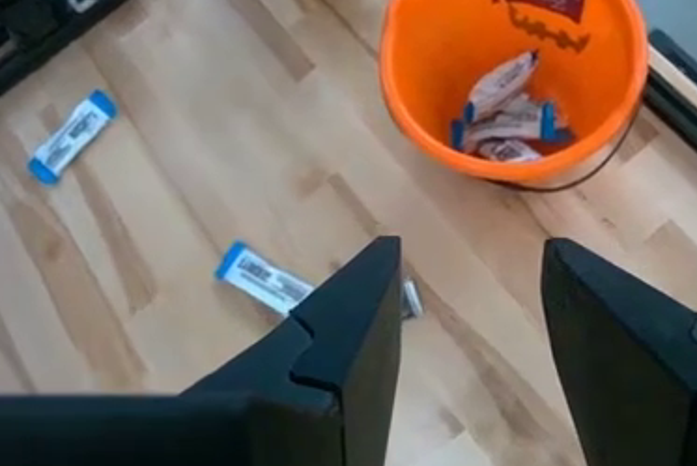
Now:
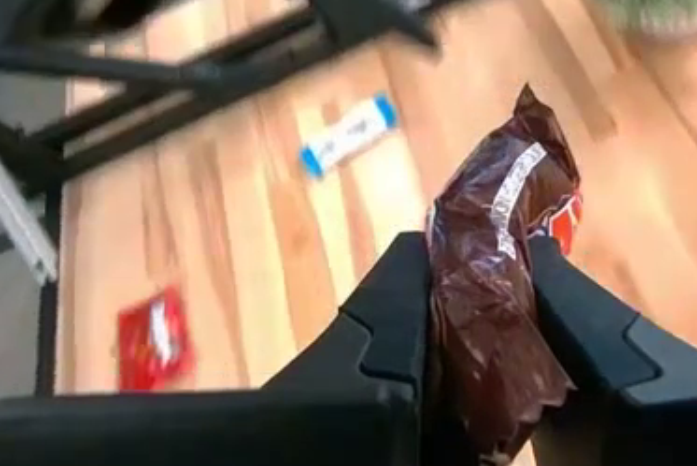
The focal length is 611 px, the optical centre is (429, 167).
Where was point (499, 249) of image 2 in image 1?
moved
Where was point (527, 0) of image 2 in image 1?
out of view
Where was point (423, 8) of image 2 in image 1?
out of view
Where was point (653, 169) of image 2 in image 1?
[348, 92]
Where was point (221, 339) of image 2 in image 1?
[1, 369]
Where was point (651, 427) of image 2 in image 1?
on the gripper
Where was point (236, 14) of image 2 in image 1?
out of view
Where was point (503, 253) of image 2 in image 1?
moved
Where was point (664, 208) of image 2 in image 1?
[362, 123]
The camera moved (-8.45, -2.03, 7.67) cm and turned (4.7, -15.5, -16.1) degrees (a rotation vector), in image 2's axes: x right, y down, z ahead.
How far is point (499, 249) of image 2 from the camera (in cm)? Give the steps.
Match in image 1: it moved, so can't triangulate
Depth by eye ≈ 8.8 cm
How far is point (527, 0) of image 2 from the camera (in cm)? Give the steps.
Match in image 1: out of view, so can't triangulate
Depth by eye ≈ 58.8 cm
